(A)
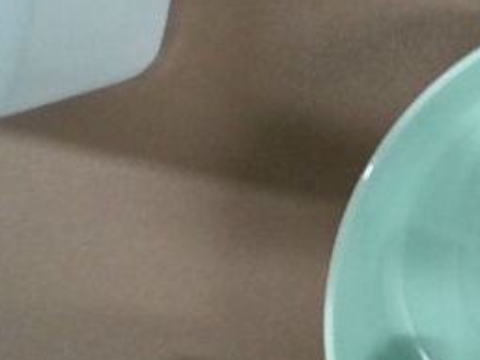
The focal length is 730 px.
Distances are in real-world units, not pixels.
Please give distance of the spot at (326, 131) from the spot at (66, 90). It comes to 0.072 metres.
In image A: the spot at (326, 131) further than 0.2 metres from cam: no
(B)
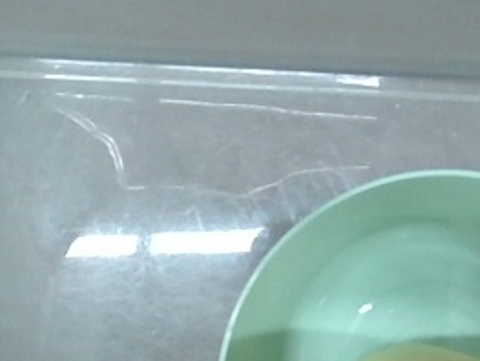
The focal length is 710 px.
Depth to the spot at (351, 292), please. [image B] That's 0.226 metres.
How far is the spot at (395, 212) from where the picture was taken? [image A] It's about 0.164 metres away.
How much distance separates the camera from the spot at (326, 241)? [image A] The camera is 0.175 metres from the spot at (326, 241).
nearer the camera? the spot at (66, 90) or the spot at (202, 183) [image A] The spot at (66, 90), it seems.
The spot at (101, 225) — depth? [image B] About 0.245 metres from the camera.
